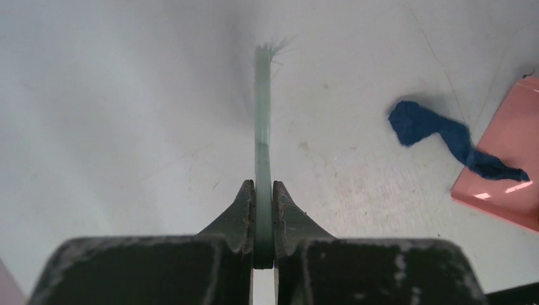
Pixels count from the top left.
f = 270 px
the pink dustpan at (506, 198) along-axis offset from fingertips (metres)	0.076
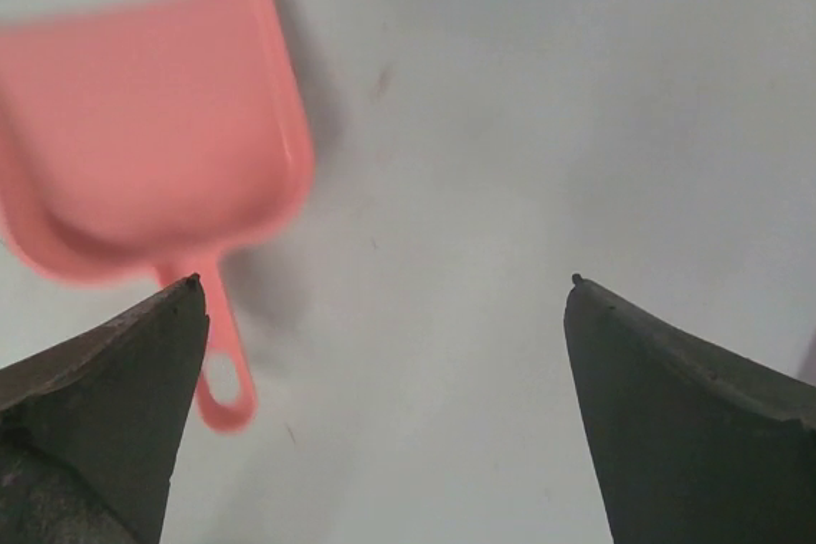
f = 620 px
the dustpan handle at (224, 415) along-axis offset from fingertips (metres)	0.039
